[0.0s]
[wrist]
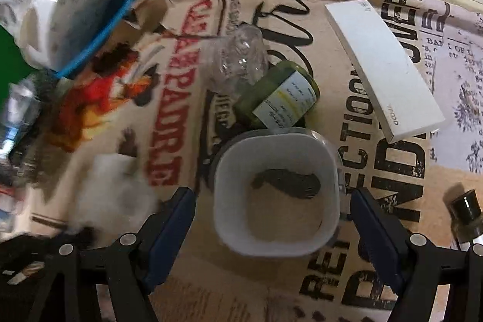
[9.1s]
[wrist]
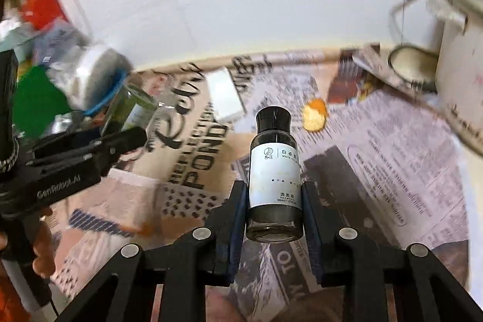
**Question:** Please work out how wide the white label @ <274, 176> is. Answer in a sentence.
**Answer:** The white label @ <274, 176> has a width of 25 mm.

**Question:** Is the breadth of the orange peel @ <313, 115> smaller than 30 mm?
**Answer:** No.

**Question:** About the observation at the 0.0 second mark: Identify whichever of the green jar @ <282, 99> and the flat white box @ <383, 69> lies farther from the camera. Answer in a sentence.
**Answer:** Of the green jar @ <282, 99> and the flat white box @ <383, 69>, the one sitting further away is the flat white box.

